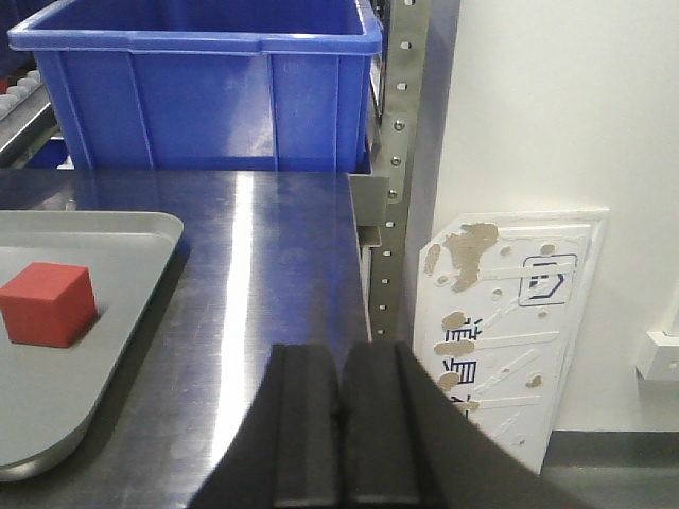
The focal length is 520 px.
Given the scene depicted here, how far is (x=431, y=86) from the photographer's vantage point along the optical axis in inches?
31.02

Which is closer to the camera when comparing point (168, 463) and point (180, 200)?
point (168, 463)

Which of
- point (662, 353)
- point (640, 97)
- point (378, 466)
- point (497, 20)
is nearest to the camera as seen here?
point (378, 466)

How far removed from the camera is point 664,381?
1.021m

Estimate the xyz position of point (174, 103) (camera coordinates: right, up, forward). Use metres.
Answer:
(-0.164, 0.134, 0.536)

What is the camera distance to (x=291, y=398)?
9.1cm

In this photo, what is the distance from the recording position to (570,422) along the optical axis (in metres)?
1.050

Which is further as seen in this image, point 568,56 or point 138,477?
point 568,56

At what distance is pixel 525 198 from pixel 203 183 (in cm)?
51.6

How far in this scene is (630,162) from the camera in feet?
2.665

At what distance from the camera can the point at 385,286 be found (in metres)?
0.797

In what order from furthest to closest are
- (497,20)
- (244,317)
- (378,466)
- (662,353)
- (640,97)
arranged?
1. (662,353)
2. (640,97)
3. (497,20)
4. (244,317)
5. (378,466)

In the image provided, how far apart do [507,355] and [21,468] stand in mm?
832

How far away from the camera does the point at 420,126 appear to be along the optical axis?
831 mm

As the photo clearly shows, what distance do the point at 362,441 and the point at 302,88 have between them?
483 millimetres

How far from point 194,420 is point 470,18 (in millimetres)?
628

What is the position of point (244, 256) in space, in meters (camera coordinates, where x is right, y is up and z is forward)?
(-0.073, -0.016, 0.414)

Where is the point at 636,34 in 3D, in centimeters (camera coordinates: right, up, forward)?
(40.8, 27.5, 72.5)

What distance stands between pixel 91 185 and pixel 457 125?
49.3 cm

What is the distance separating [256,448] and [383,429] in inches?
0.78

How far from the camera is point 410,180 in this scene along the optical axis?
2.374ft

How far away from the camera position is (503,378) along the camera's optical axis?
0.945m

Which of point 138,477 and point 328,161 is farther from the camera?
point 328,161
